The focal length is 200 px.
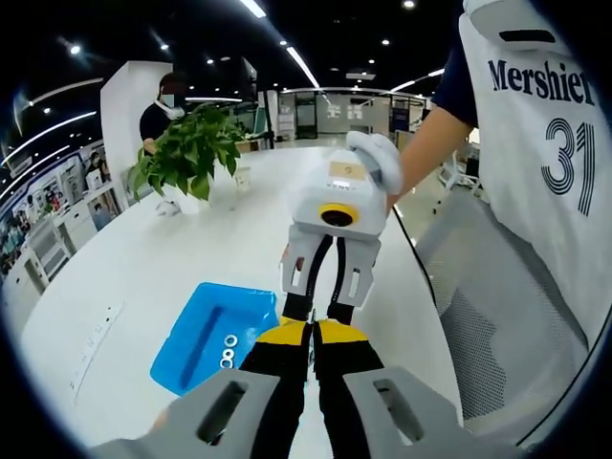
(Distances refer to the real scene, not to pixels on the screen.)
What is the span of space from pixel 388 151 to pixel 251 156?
148.1cm

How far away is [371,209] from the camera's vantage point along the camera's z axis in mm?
136

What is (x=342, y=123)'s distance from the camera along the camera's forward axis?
18.174 feet

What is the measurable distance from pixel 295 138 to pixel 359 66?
10.030ft

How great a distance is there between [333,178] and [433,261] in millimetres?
324

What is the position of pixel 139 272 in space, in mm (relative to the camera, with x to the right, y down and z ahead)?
(-407, 99, 347)

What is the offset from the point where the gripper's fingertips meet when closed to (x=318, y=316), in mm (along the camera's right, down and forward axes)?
(11, 66, 159)

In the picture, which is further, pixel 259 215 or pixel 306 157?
pixel 306 157

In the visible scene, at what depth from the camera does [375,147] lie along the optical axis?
0.471ft

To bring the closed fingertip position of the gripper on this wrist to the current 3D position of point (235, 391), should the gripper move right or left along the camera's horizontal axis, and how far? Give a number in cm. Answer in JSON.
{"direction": "left", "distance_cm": 2.7}

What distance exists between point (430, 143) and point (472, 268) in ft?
0.700

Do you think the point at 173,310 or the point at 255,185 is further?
the point at 255,185

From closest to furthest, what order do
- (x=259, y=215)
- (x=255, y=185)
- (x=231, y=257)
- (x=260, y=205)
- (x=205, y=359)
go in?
(x=205, y=359) < (x=231, y=257) < (x=259, y=215) < (x=260, y=205) < (x=255, y=185)

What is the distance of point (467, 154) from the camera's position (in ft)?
11.595

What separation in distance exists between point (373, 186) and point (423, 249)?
0.316 meters

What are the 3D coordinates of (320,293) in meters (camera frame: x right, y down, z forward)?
(0.019, 0.101, 0.313)

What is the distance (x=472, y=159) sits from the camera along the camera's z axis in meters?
2.705

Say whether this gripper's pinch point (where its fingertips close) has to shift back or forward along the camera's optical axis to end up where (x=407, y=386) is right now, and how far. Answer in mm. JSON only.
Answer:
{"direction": "back", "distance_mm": 72}

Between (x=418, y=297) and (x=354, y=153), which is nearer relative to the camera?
(x=354, y=153)

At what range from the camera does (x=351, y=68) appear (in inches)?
150.38

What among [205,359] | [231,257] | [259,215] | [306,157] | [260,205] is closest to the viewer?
[205,359]

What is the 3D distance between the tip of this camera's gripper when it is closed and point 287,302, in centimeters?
5.8

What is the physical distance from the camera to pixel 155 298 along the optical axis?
0.287m

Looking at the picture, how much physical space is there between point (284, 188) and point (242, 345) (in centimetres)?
59.2

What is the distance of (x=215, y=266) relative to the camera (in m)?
0.375

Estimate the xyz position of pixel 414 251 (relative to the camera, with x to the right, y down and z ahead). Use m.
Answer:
(0.222, 0.045, 0.383)

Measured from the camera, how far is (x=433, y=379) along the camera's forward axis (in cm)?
16.3
